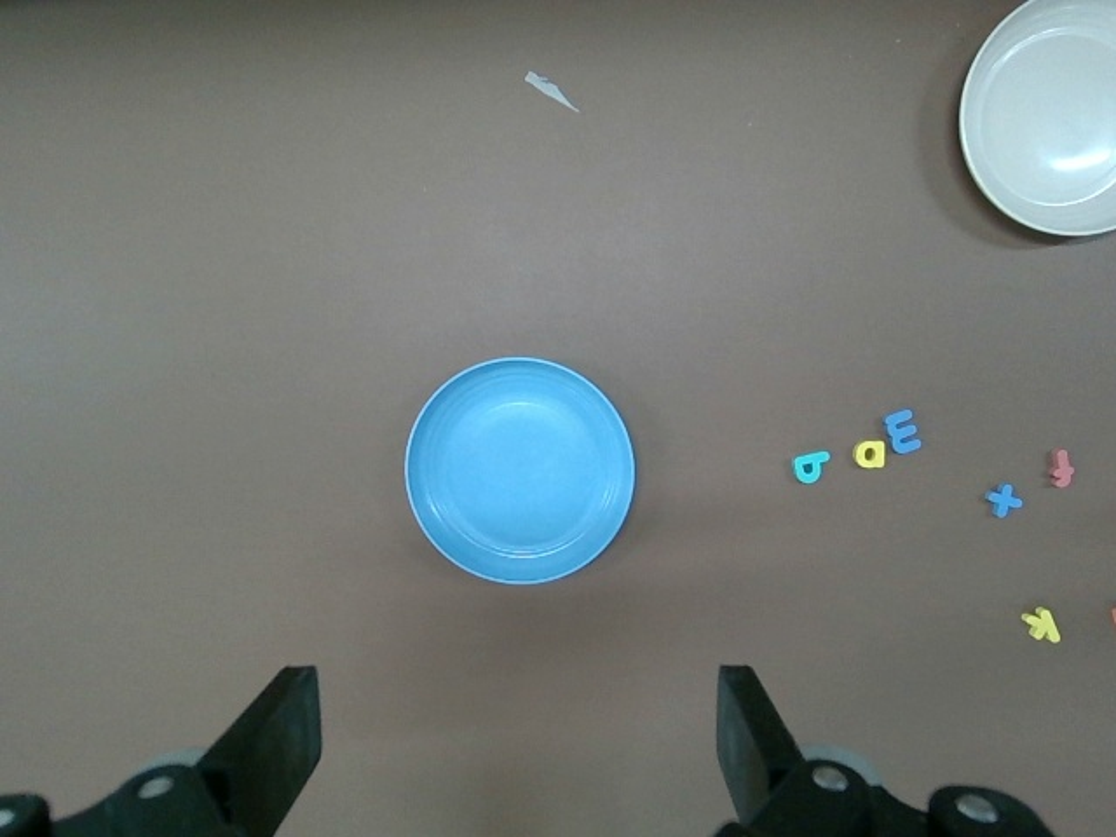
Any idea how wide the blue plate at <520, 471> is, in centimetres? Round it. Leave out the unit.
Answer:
20
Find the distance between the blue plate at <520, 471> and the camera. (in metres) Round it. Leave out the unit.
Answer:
0.60
